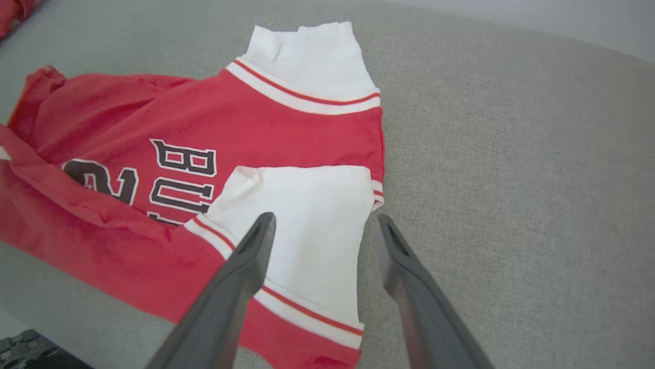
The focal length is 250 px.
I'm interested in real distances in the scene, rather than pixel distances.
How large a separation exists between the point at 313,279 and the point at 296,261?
0.019 metres

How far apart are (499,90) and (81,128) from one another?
0.421 meters

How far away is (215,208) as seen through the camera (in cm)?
21.0

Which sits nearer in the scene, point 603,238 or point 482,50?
point 603,238

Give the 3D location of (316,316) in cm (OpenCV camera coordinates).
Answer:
(-0.7, 7.9, 17.7)

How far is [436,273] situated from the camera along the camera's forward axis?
0.645 ft

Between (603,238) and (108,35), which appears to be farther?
(108,35)

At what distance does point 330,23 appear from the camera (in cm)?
30.0

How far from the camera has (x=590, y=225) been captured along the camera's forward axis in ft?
0.680

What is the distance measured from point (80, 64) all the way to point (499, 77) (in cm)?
50.7

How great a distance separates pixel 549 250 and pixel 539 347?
2.97 inches

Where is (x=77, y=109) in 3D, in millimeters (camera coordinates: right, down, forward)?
(-256, -97, 249)

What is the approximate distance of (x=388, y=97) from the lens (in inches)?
9.85

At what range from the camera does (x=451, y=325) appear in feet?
0.206

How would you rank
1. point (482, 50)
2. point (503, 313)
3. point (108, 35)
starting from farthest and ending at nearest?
point (108, 35)
point (482, 50)
point (503, 313)

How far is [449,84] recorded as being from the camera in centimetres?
25.5

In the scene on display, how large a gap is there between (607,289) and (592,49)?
282 millimetres

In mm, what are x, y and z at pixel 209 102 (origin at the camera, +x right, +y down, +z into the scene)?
(-111, -96, 237)

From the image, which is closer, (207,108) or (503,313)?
(503,313)

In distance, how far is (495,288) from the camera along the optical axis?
192 millimetres

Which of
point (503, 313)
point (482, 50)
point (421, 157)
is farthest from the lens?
point (482, 50)

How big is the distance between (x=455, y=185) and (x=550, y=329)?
0.130m

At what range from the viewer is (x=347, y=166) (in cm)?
20.9
